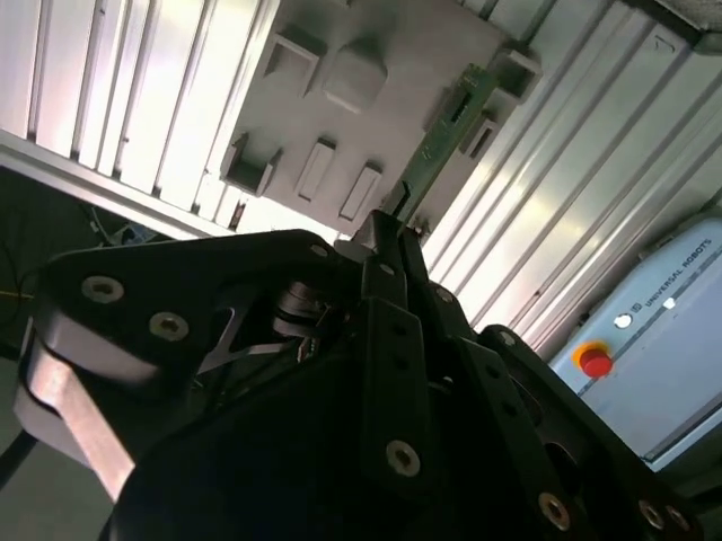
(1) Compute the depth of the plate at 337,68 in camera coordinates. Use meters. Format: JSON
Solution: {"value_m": 0.238}
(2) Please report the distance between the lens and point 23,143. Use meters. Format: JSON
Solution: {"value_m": 0.412}
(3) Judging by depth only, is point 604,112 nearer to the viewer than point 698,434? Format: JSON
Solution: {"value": true}
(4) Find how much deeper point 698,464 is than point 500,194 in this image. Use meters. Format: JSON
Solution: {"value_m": 1.475}
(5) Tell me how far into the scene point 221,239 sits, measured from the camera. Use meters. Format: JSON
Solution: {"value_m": 0.099}
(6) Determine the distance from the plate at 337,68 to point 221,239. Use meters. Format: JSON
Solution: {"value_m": 0.172}
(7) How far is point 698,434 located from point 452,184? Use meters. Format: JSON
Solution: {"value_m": 0.434}
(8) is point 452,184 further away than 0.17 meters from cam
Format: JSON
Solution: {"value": true}
